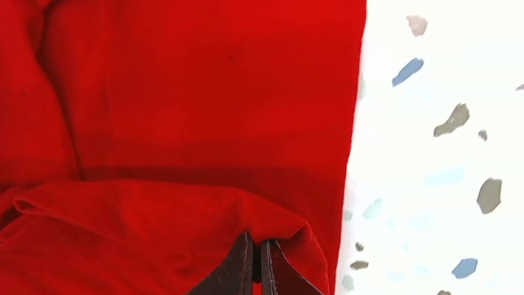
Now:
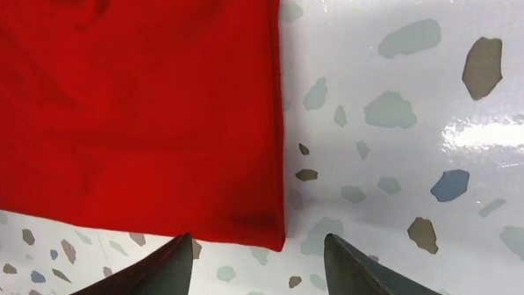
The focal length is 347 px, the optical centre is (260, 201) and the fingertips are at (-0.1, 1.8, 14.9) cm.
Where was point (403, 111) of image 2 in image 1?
[435, 218]
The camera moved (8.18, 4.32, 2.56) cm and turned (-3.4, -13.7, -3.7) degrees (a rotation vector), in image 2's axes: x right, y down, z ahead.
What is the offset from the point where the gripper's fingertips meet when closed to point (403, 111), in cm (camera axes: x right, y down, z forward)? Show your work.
In image 1: (435, 218)
Lens distortion: small
With the camera's turn undone = (435, 218) rotated by (3.4, 13.7, 3.7) degrees = (554, 215)
Shift in x = 554 - 403 = 151 px
Pixels from centre = 554 - 260 = 294 px
Depth = (focal length × move right - pixels from centre × move ahead) / shift = (347 × 8.18 - 294 × 2.56) / 151 = (2838.46 - 752.64) / 151 = 2085.82 / 151 = 13.8 cm
Right of the camera = (x - centre x) × depth / focal length = (403 - 260) × 13.8 / 347 = 5.7 cm
Down from the camera = (y - centre y) × depth / focal length = (111 - 201) × 13.8 / 347 = -3.6 cm
From the fingertips = (right, down, depth) - fingertips = (5.7, -3.6, 13.8) - (-0.1, 1.8, 14.9) = (5.8, -5.4, -1.1) cm
Is that point where the fingertips would close? no
